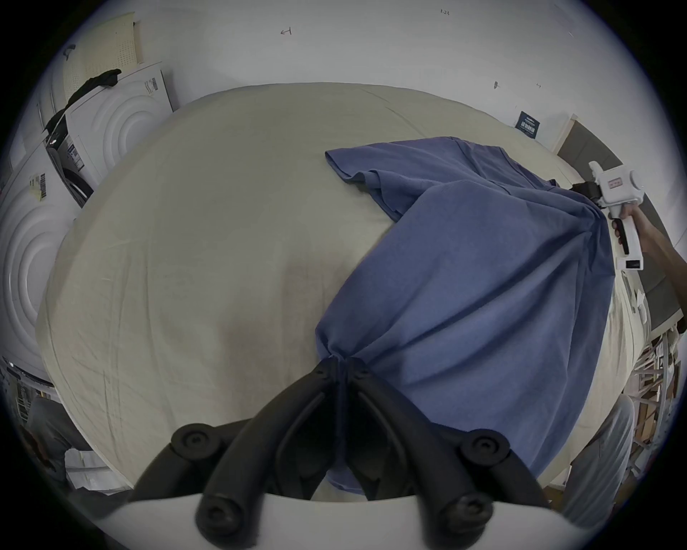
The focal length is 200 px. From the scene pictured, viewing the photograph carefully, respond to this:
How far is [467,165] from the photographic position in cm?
23.2

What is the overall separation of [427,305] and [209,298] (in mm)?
153

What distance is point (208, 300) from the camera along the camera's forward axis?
0.123 meters

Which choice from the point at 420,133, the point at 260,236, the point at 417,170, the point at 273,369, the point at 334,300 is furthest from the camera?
the point at 420,133

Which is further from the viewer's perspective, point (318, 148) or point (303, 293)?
point (318, 148)

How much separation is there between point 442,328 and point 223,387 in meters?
0.150

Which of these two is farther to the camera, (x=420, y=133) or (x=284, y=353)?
(x=420, y=133)

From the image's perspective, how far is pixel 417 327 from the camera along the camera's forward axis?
4.93 inches

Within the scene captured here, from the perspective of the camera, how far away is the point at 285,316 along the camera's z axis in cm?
12.2

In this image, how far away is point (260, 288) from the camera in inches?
5.13

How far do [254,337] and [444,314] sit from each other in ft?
0.418

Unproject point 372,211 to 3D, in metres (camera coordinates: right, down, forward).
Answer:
(0.024, -0.055, 0.168)

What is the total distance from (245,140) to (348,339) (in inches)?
11.94

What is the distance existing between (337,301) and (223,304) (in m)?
0.079

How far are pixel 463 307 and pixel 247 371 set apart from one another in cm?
15.3

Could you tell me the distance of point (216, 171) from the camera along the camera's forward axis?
0.643 feet

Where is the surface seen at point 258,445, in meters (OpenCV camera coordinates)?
(-0.025, 0.050, 0.042)

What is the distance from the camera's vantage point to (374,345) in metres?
0.118

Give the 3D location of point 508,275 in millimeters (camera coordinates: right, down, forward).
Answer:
(142, -1, 138)

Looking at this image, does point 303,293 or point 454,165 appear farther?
point 454,165

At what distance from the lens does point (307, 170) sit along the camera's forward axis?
0.193 m

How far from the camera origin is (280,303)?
4.96 inches

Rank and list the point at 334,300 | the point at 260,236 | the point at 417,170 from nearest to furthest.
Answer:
the point at 334,300
the point at 260,236
the point at 417,170
